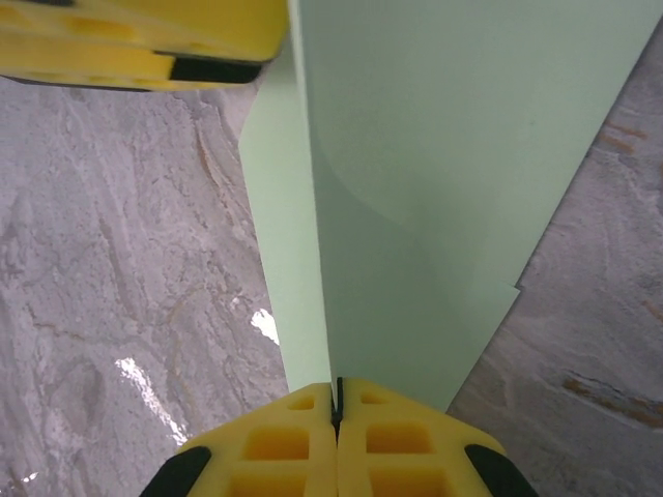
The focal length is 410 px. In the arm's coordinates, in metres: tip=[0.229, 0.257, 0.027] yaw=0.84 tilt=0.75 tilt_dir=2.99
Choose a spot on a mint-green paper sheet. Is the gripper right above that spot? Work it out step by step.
Mint-green paper sheet: at (436, 124)
Going straight down, the gripper lands at: (362, 391)
Error right in the image ≈ 0.025 m
Error up in the image ≈ 0.067 m
Image right, in the arm's axes = (cos(yaw), sin(yaw)) = (cos(0.84), sin(0.84)) = (0.667, 0.745)
Image up, in the arm's axes = (-sin(yaw), cos(yaw)) = (-0.745, 0.667)
Move = error right × image right + error up × image up = 0.025 × (0.667, 0.745) + 0.067 × (-0.745, 0.667) = (-0.033, 0.063) m
Goal = tip + move = (0.229, 0.257) + (-0.033, 0.063) = (0.196, 0.320) m
Distance to move = √((-0.033)² + 0.063²) = 0.071 m
Lined up (within 0.02 m)? 0.071 ≥ 0.02, so no
